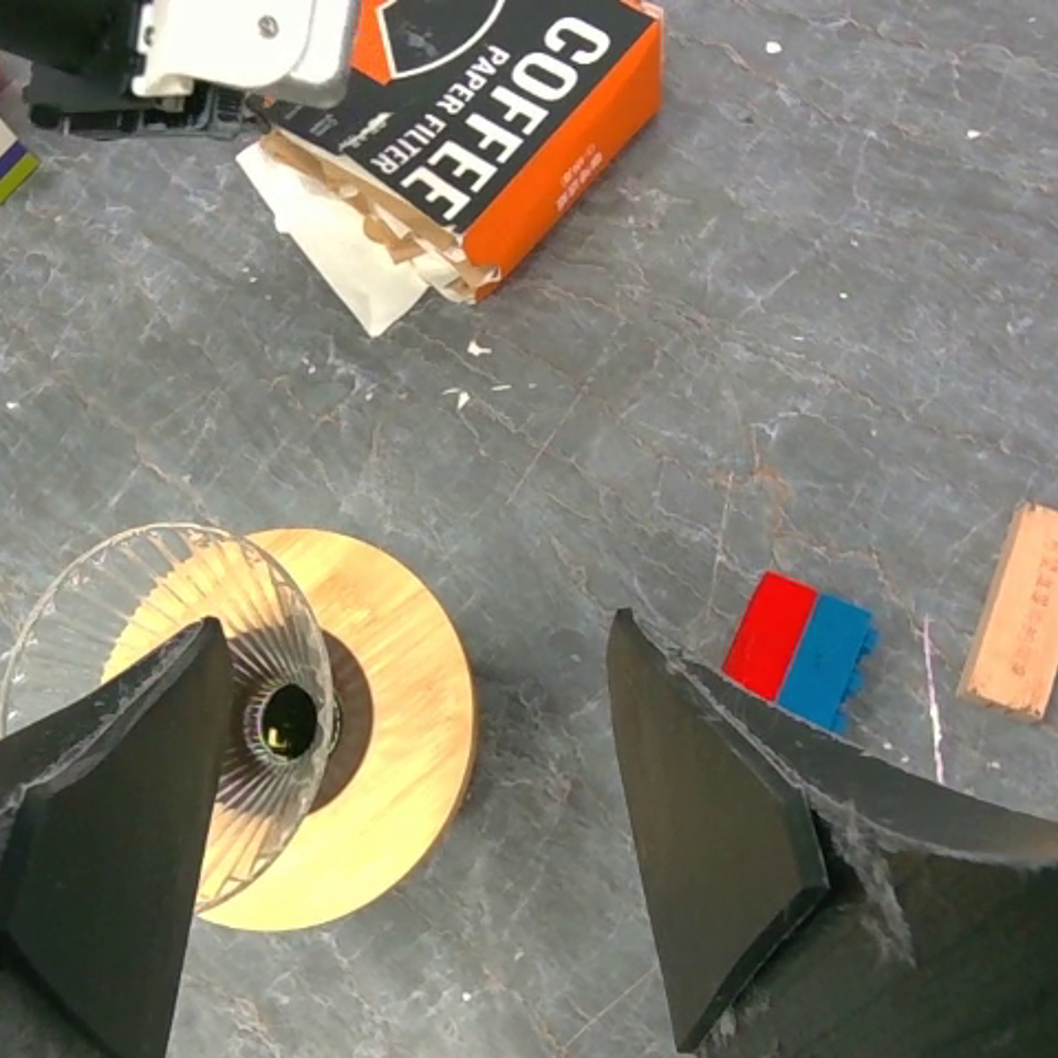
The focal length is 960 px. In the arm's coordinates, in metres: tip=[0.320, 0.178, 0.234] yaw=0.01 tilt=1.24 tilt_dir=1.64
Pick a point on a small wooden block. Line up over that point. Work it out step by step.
Small wooden block: at (1032, 609)
Where the gripper would land: (526, 777)
Error right in the picture ≈ 0.181 m
Error up in the picture ≈ 0.052 m
Picture right, in the arm's axes = (cos(yaw), sin(yaw)) = (cos(0.01), sin(0.01)) = (1.000, 0.010)
Picture up, in the arm's axes = (-sin(yaw), cos(yaw)) = (-0.010, 1.000)
Move = error right × picture right + error up × picture up = 0.181 × (1.000, 0.010) + 0.052 × (-0.010, 1.000) = (0.180, 0.054) m
Target = tip + move = (0.320, 0.178) + (0.180, 0.054) = (0.500, 0.232) m
Distance to move = √(0.180² + 0.054²) = 0.188 m
Lined up before moving (within 0.02 m)? 0.188 ≥ 0.02, so no
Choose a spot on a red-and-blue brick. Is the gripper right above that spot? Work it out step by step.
Red-and-blue brick: at (803, 646)
Where the gripper would land: (526, 777)
Error right in the picture ≈ 0.098 m
Error up in the picture ≈ 0.039 m
Picture right, in the arm's axes = (cos(yaw), sin(yaw)) = (cos(0.01), sin(0.01)) = (1.000, 0.010)
Picture up, in the arm's axes = (-sin(yaw), cos(yaw)) = (-0.010, 1.000)
Move = error right × picture right + error up × picture up = 0.098 × (1.000, 0.010) + 0.039 × (-0.010, 1.000) = (0.098, 0.040) m
Target = tip + move = (0.320, 0.178) + (0.098, 0.040) = (0.418, 0.218) m
Distance to move = √(0.098² + 0.040²) = 0.106 m
Lined up (within 0.02 m)? 0.106 ≥ 0.02, so no
